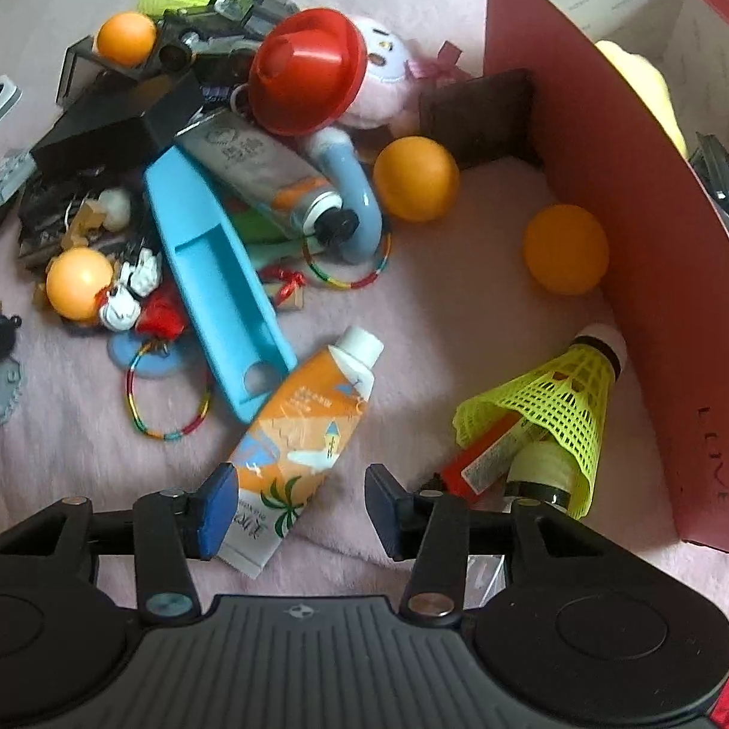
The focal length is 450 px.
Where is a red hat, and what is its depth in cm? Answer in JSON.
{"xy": [309, 79], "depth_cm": 16.8}
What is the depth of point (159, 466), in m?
0.204
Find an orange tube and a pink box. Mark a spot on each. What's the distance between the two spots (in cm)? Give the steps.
Orange tube: pixel (303, 424), depth ≈ 16.8 cm
Pink box: pixel (627, 238), depth ≈ 14.0 cm
Gap in the image plane ≈ 15.0 cm
Depth gap = 16.8 − 14.0 = 2.8 cm
Total distance = √(gap in the image plane² + depth gap²) = √(15.0² + 2.8²) = 15.3 cm
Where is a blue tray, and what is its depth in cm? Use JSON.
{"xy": [214, 286], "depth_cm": 20.0}
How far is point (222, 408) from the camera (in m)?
0.203
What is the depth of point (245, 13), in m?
0.219
